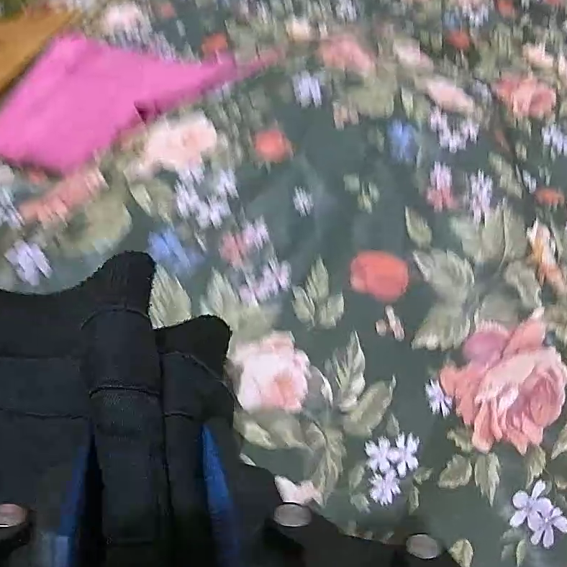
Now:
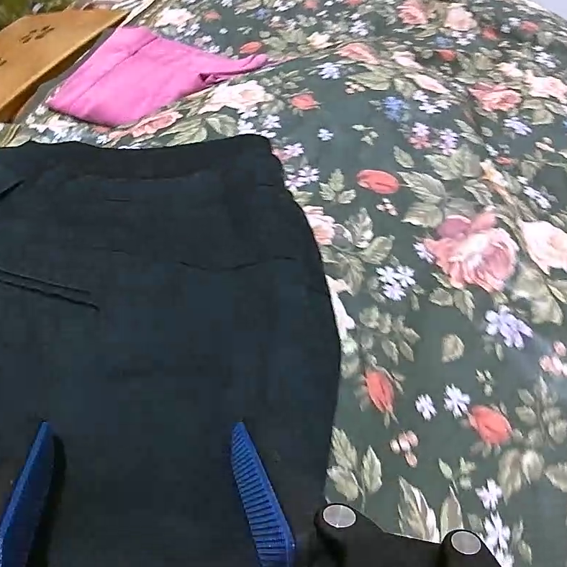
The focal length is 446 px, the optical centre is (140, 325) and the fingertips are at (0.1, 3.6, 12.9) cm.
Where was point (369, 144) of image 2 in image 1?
[367, 210]
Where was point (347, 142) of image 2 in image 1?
[335, 207]
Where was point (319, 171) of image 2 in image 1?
[292, 267]
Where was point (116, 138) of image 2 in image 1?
[22, 224]
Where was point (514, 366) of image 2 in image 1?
out of view
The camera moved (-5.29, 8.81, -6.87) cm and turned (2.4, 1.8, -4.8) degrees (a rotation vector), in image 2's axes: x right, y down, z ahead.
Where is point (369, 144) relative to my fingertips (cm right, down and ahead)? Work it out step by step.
In image 1: (367, 210)
Lens distortion: too large to triangulate
Depth by eye ≈ 26.0 cm
Right of the camera ≈ 15.8 cm
Down from the camera ≈ -12.6 cm
From the fingertips = (right, down, depth) - fingertips = (15.8, -12.6, 26.0) - (0.1, 3.6, 12.9) = (15.7, -16.2, 13.1) cm
If I closed now, would that point be between the fingertips? no
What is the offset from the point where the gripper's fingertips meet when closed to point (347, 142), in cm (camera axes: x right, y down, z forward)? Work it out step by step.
In image 1: (335, 207)
Lens distortion: too large to triangulate
Depth by eye ≈ 26.4 cm
Right of the camera ≈ 14.2 cm
Down from the camera ≈ -12.7 cm
From the fingertips = (right, down, depth) - fingertips = (14.2, -12.7, 26.4) - (0.1, 3.6, 12.9) = (14.1, -16.3, 13.5) cm
If I closed now, would that point be between the fingertips? no
